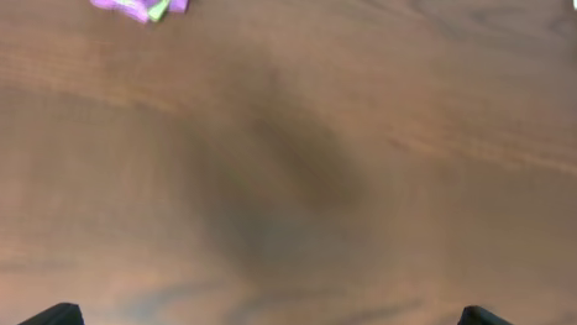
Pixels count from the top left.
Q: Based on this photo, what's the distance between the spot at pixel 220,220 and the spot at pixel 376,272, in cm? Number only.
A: 18
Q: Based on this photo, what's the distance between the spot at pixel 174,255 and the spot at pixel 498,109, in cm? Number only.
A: 47
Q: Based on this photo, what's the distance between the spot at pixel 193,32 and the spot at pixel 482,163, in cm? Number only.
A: 40
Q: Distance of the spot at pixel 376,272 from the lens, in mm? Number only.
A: 432
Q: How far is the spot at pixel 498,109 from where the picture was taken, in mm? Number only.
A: 566
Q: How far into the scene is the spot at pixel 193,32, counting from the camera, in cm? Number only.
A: 50
